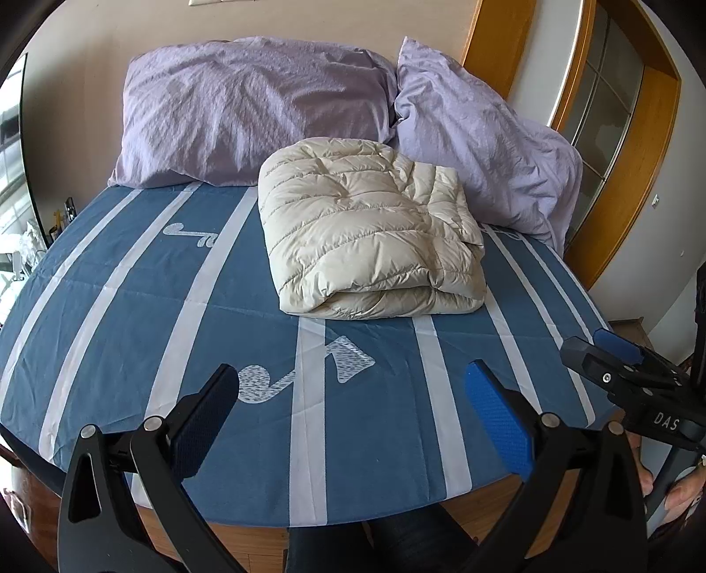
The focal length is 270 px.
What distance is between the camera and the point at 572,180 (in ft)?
1.807

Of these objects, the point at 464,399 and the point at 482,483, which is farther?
the point at 464,399

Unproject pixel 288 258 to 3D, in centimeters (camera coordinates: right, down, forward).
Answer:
(-6.5, -2.9, 27.0)

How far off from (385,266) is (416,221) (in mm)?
79

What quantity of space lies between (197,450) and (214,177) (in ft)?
1.613

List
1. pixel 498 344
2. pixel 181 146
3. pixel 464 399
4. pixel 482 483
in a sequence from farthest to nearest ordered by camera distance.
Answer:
pixel 181 146
pixel 498 344
pixel 464 399
pixel 482 483

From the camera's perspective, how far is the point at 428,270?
264 millimetres

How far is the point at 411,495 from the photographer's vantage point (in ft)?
0.555

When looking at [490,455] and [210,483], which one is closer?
[210,483]

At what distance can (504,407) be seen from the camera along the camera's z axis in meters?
0.074

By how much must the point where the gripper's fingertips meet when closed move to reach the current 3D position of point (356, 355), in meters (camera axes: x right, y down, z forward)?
(0.004, 0.034, 0.132)

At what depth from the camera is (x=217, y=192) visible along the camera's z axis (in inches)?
17.21

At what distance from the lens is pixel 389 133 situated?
19.67 inches

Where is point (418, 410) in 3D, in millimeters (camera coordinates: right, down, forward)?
(62, 116, 231)

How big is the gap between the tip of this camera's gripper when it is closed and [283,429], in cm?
11.8

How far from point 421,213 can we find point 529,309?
0.845 ft

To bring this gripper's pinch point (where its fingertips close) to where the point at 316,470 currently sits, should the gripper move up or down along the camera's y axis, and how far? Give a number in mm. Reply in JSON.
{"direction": "down", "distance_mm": 109}

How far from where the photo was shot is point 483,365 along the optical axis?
0.323 feet

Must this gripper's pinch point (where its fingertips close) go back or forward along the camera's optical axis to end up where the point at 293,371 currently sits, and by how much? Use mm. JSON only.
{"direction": "forward", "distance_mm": 105}

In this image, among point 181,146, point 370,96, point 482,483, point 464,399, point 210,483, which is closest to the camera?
point 210,483

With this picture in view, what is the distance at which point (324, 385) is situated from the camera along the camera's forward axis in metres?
0.233

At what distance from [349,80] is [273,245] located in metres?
0.390

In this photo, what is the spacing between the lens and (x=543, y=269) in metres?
0.515

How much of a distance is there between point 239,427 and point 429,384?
0.184m

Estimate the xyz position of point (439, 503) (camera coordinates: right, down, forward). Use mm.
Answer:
(76, 189, 172)

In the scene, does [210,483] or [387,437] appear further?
[387,437]

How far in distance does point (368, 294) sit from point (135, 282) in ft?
0.925
